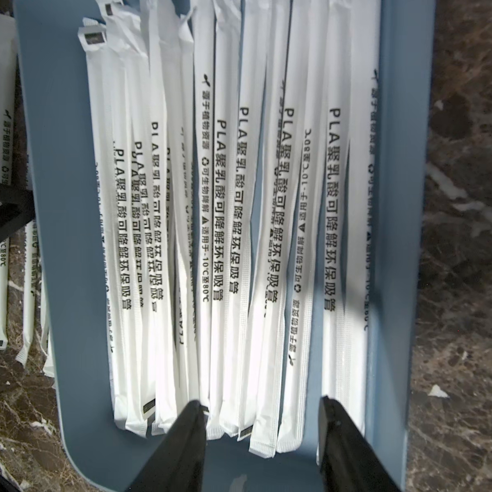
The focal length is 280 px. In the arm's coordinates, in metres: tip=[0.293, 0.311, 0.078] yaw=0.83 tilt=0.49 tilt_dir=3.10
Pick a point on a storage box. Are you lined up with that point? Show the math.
Storage box: pixel (108, 453)
Where the gripper would land: (294, 345)
Error right in the picture ≈ -0.115 m
Error up in the picture ≈ -0.077 m
Picture right, in the arm's axes = (cos(yaw), sin(yaw)) = (cos(0.83), sin(0.83)) = (0.675, 0.738)
Picture up, in the arm's axes = (-sin(yaw), cos(yaw)) = (-0.738, 0.675)
Move = error right · picture right + error up · picture up = -0.115 · (0.675, 0.738) + (-0.077) · (-0.738, 0.675) = (-0.021, -0.137) m
Goal = tip + move = (0.293, 0.311) + (-0.021, -0.137) = (0.272, 0.174) m
Distance to move = √((-0.021)² + (-0.137)²) = 0.139 m
Lined up (within 0.02 m)? 0.139 ≥ 0.02, so no
